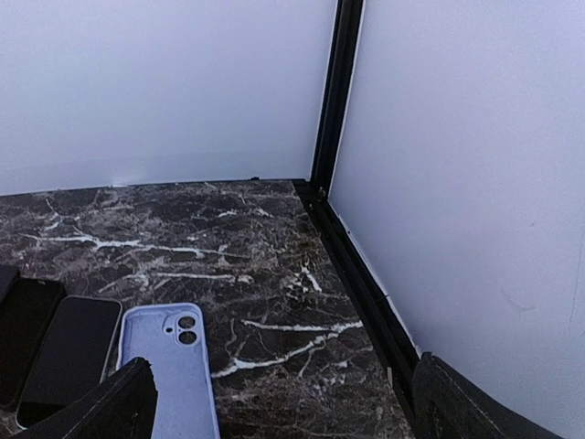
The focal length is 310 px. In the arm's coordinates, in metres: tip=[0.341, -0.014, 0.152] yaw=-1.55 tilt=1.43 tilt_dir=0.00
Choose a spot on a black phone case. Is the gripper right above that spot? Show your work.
Black phone case: pixel (31, 301)
Going straight down, the gripper lands: below the picture
Gap right in the picture ≈ -0.247 m
Gap up in the picture ≈ 0.107 m
Picture right, in the arm's axes = (cos(yaw), sin(yaw)) = (cos(-1.55), sin(-1.55)) = (0.021, -1.000)
Picture up, in the arm's axes = (-sin(yaw), cos(yaw)) = (1.000, 0.021)
Move = gap right × picture right + gap up × picture up = -0.247 × (0.021, -1.000) + 0.107 × (1.000, 0.021) = (0.102, 0.249) m
New position = tip + move = (0.341, -0.014) + (0.102, 0.249) = (0.443, 0.235) m
Distance to move = √(0.102² + 0.249²) = 0.269 m
Lined up (within 0.02 m)? 0.269 ≥ 0.02, so no
